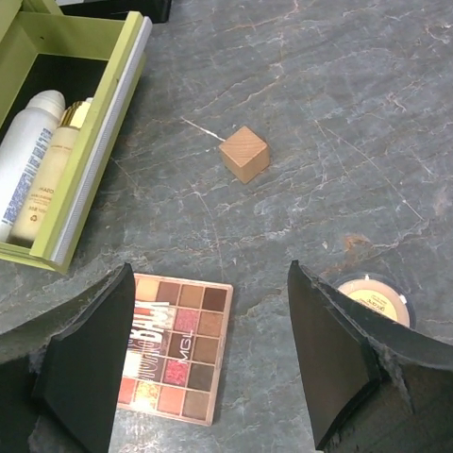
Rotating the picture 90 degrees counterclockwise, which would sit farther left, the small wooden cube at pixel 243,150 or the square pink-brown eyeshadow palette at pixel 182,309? the small wooden cube
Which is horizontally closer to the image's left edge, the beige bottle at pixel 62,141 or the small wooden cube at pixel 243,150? the beige bottle
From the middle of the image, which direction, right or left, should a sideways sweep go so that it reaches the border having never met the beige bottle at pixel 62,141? right
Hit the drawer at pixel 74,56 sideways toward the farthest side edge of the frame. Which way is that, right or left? right
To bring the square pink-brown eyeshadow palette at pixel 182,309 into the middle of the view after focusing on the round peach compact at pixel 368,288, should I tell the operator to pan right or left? left
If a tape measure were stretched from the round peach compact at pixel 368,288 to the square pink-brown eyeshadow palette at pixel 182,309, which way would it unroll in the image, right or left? left
